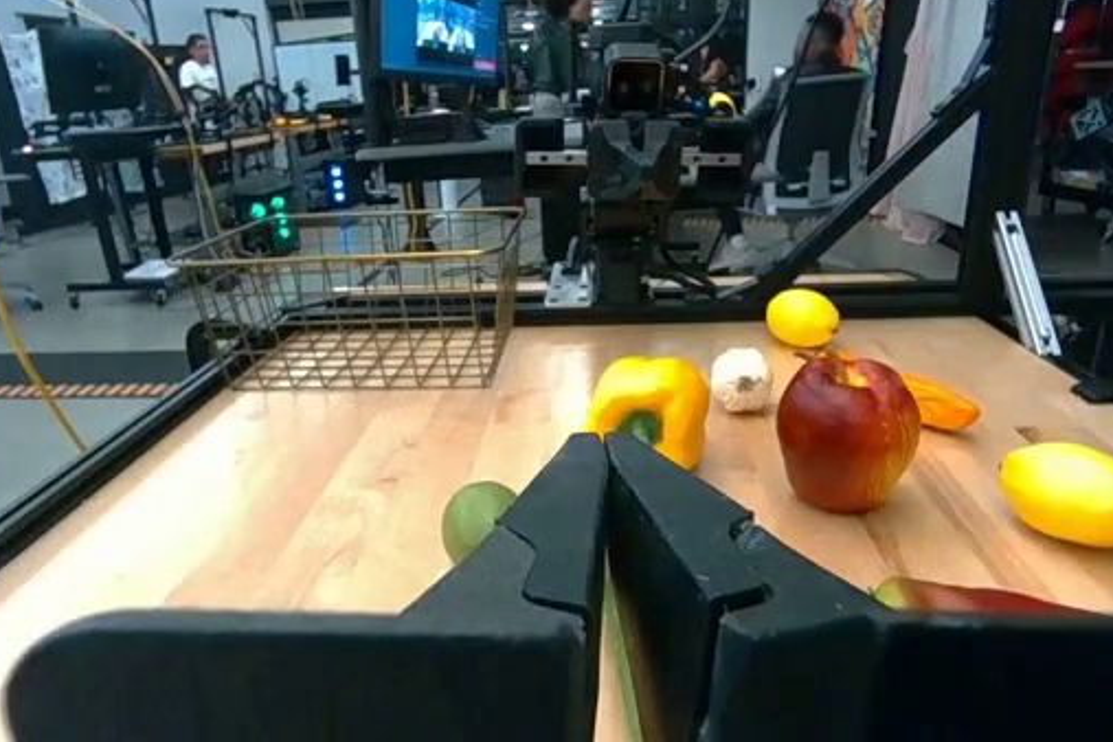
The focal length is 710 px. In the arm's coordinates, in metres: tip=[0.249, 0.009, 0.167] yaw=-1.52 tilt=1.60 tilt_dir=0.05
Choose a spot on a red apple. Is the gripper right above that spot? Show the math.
Red apple: pixel (848, 411)
Where the gripper would land: below the image
Error right in the image: about 0.146 m
Error up in the image: about 0.250 m
Image right, in the arm's axes = (cos(yaw), sin(yaw)) = (cos(-1.52), sin(-1.52)) = (0.051, -0.999)
Image up, in the arm's axes = (-sin(yaw), cos(yaw)) = (0.999, 0.051)
Move = error right * image right + error up * image up = 0.146 * (0.051, -0.999) + 0.250 * (0.999, 0.051) = (0.257, -0.133) m
Target = tip + move = (0.249, 0.009) + (0.257, -0.133) = (0.506, -0.124) m
Length of the move = sqrt(0.257^2 + (-0.133)^2) = 0.289 m
Lined up (within 0.02 m)? 0.289 >= 0.02, so no
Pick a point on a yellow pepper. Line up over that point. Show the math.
Yellow pepper: pixel (653, 389)
Where the gripper would land: below the image
Error right in the image: about 0.050 m
Error up in the image: about 0.303 m
Image right, in the arm's axes = (cos(yaw), sin(yaw)) = (cos(-1.52), sin(-1.52)) = (0.051, -0.999)
Image up, in the arm's axes = (-sin(yaw), cos(yaw)) = (0.999, 0.051)
Move = error right * image right + error up * image up = 0.050 * (0.051, -0.999) + 0.303 * (0.999, 0.051) = (0.305, -0.034) m
Target = tip + move = (0.249, 0.009) + (0.305, -0.034) = (0.554, -0.025) m
Length of the move = sqrt(0.305^2 + (-0.034)^2) = 0.307 m
Lined up before moving (within 0.02 m)? 0.307 >= 0.02, so no
